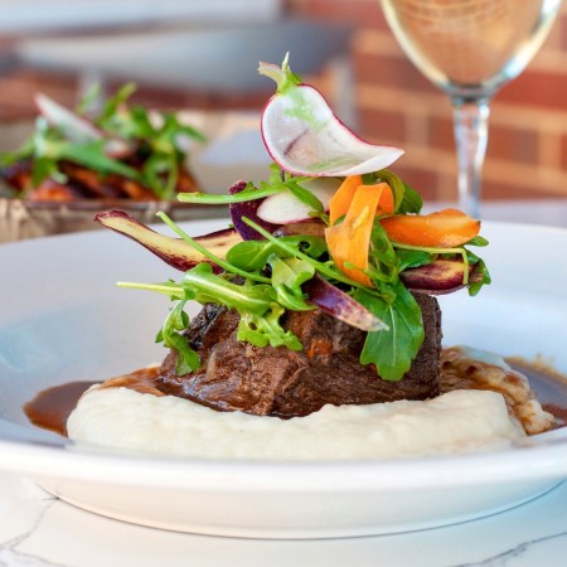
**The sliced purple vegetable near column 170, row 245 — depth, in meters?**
Somewhere near 0.611 m.

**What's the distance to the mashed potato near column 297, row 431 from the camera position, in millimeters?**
540 mm, roughly.

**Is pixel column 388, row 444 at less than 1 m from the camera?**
Yep.

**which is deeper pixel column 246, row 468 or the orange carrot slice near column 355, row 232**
The orange carrot slice near column 355, row 232.

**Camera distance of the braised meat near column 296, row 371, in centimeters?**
The depth is 58.5 cm.

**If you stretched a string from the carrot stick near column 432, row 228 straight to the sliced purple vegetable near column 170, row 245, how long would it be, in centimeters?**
About 8.5 cm.

